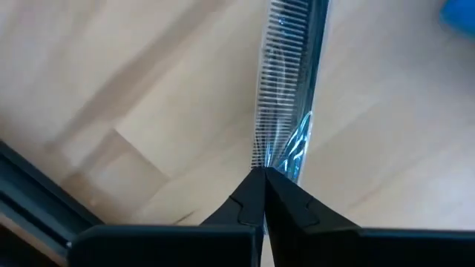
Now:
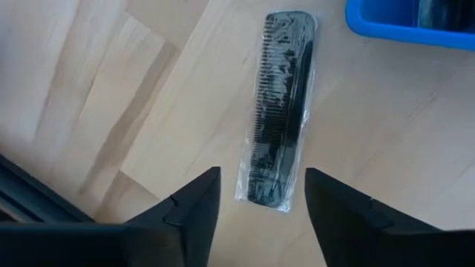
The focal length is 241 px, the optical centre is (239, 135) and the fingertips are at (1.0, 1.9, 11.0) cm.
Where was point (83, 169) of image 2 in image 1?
[57, 121]
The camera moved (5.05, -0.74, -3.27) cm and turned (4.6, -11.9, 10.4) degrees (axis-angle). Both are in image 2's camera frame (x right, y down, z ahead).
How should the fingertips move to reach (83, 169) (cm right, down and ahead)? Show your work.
Match in image 1: (57, 121)
Lens distortion: small
Without the rotation = (57, 121) rotated by (-4.6, 11.9, -10.4) degrees = (127, 166)
Shift in x = 127 - 83 = 44 px
Pixels from centre = 127 - 239 = -112 px
Depth = (focal length × move right - pixels from centre × move ahead) / shift = (241 × 5.05 - (-112) × (-3.27)) / 44 = (1217.05 - 366.24) / 44 = 850.81 / 44 = 19.3 cm
Right of the camera = (x - centre x) × depth / focal length = (83 - 239) × 19.3 / 241 = -12.5 cm
Down from the camera = (y - centre y) × depth / focal length = (169 - 135) × 19.3 / 241 = 2.7 cm
Offset = (right, down, depth) - fingertips = (-12.5, 2.7, 19.3) - (1.0, 1.9, 11.0) = (-13.5, 0.8, 8.3) cm
Between the fingers? no
